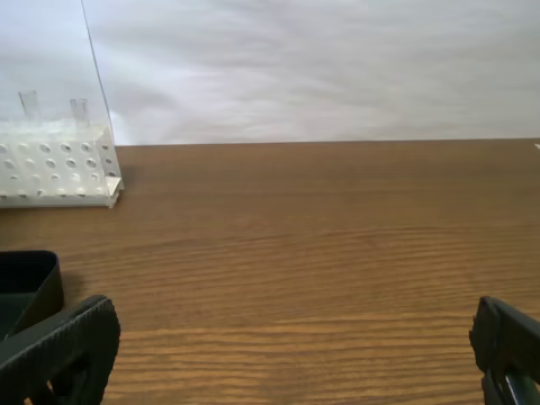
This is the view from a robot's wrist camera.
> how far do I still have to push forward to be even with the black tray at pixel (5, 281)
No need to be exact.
14 cm
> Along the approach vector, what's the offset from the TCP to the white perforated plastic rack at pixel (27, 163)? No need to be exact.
28 cm
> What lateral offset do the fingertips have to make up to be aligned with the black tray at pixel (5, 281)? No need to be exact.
left 26 cm
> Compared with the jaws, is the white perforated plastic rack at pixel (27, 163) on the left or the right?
left
